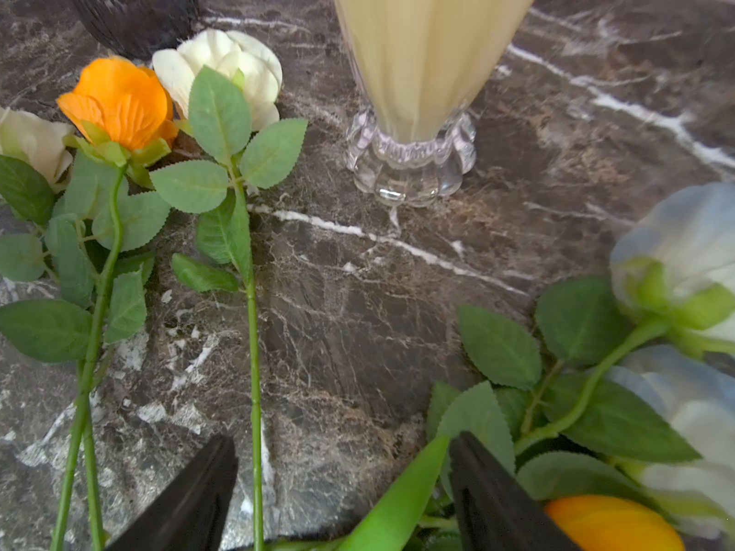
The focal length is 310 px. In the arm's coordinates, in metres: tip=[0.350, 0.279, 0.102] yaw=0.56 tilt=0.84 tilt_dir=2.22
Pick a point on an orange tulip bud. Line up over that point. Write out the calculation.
Orange tulip bud: at (610, 521)
Spot straight below the gripper: (354, 431)
Error right in the image ~ 0.102 m
Error up in the image ~ -0.026 m
Image right, in the arm's axes = (cos(yaw), sin(yaw)) = (cos(0.56), sin(0.56)) = (0.847, 0.531)
Image up, in the arm's axes = (-sin(yaw), cos(yaw)) = (-0.531, 0.847)
Move = error right * image right + error up * image up = 0.102 * (0.847, 0.531) + (-0.026) * (-0.531, 0.847) = (0.100, 0.032) m
Goal = tip + move = (0.350, 0.279) + (0.100, 0.032) = (0.450, 0.311) m
Distance to move = sqrt(0.100**2 + 0.032**2) = 0.105 m
Lined up to begin with (within 0.02 m)? 0.105 >= 0.02, so no
